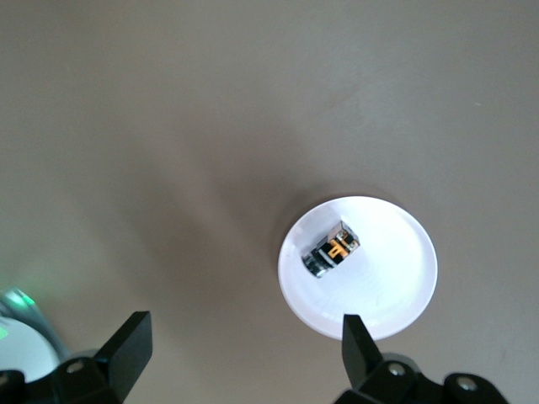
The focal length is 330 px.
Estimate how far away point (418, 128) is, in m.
0.36
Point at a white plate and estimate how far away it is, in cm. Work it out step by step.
Location: (384, 284)
Edge pixels: (279, 268), (436, 268)
Size in pixels = 436 - 279 = 157 px
Actual size: about 18.8 cm
Depth = focal length * actual size / size in pixels = 330 * 18.8 / 157 = 39.5 cm
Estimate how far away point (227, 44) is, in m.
0.38
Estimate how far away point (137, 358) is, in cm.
13.4
